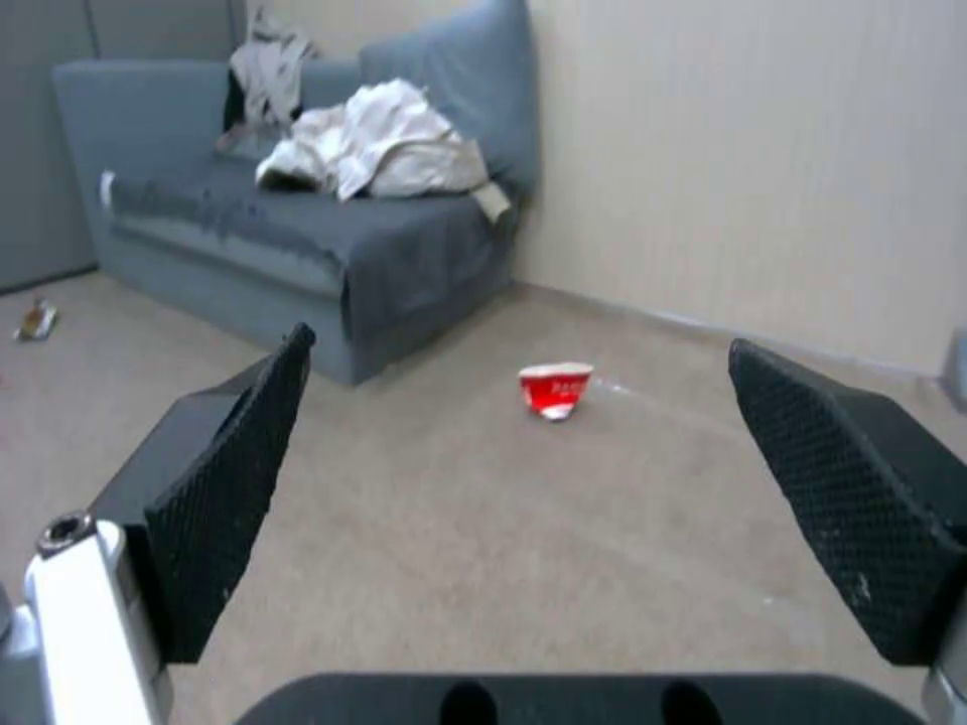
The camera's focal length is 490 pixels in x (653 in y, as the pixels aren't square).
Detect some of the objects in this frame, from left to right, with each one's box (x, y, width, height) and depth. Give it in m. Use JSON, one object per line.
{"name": "blue sofa", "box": [53, 0, 486, 385], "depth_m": 1.085}
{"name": "white crumpled cloth", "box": [230, 7, 88, 118], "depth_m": 1.817}
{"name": "white crumpled cloth", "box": [256, 80, 233, 120], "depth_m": 1.282}
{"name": "blue cushion", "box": [361, 0, 179, 194], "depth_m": 1.422}
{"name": "red paper cup", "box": [519, 362, 74, 60], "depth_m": 1.050}

